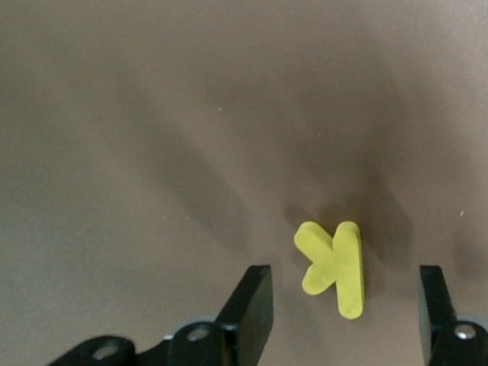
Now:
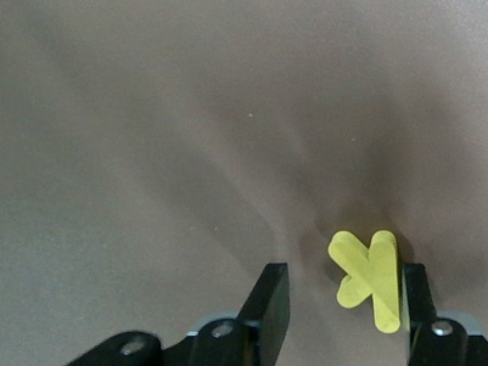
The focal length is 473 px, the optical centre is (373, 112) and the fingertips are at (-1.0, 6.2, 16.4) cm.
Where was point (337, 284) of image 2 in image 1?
[303, 272]
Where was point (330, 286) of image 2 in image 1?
[296, 274]
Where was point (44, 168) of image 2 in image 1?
[19, 158]
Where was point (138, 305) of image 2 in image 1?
[110, 291]
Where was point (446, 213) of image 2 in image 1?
[425, 206]
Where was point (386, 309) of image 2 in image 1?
[348, 296]
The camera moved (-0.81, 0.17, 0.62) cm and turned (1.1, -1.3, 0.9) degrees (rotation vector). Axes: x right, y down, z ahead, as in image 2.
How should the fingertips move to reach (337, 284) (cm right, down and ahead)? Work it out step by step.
Match in image 1: (303, 272)
Lens distortion: small
Corrected for the turn = (303, 272) rotated by (-1.1, 1.3, -0.9) degrees = (316, 283)
Shift in x = 316 − 337 = -21 px
Pixels from centre = 316 − 373 = -57 px
Depth = (focal length × move right − pixels from centre × move ahead) / shift = (473 × (-0.81) − (-57) × 0.62) / (-21) = (-383.13 − (-35.34)) / (-21) = -347.79 / (-21) = 16.6 cm
Right of the camera = (x − centre x) × depth / focal length = (337 − 373) × 16.6 / 473 = -1.3 cm
Down from the camera = (y − centre y) × depth / focal length = (284 − 112) × 16.6 / 473 = 6.0 cm
Offset = (right, down, depth) − fingertips = (-1.3, 6.0, 16.6) − (-1.0, 6.2, 16.4) = (-0.3, -0.2, 0.2) cm
If I closed now, would that point be between the fingertips? yes
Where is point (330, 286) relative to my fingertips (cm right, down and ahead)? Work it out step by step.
Match in image 1: (296, 274)
Lens distortion: small
Corrected for the turn = (296, 274) rotated by (-1.1, 1.3, -0.9) degrees = (309, 285)
Shift in x = 309 − 330 = -21 px
Pixels from centre = 309 − 373 = -64 px
Depth = (focal length × move right − pixels from centre × move ahead) / shift = (473 × (-0.81) − (-64) × 0.62) / (-21) = (-383.13 − (-39.68)) / (-21) = -343.45 / (-21) = 16.4 cm
Right of the camera = (x − centre x) × depth / focal length = (330 − 373) × 16.4 / 473 = -1.5 cm
Down from the camera = (y − centre y) × depth / focal length = (286 − 112) × 16.4 / 473 = 6.0 cm
Offset = (right, down, depth) − fingertips = (-1.5, 6.0, 16.4) − (-1.0, 6.2, 16.4) = (-0.5, -0.2, 0.0) cm
If I closed now, would that point be between the fingertips? yes
